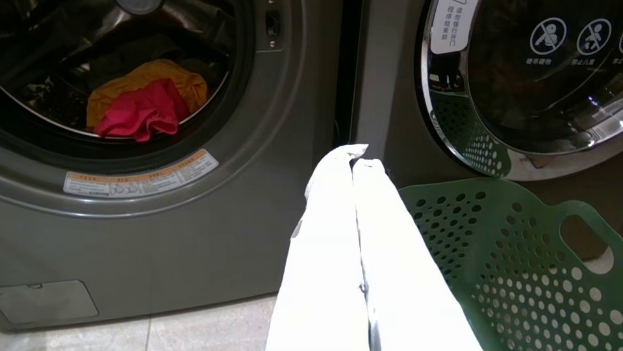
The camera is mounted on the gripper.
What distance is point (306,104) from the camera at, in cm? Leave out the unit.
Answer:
65.4
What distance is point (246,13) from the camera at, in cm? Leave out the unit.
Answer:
58.8
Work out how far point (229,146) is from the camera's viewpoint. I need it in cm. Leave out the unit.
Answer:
69.0
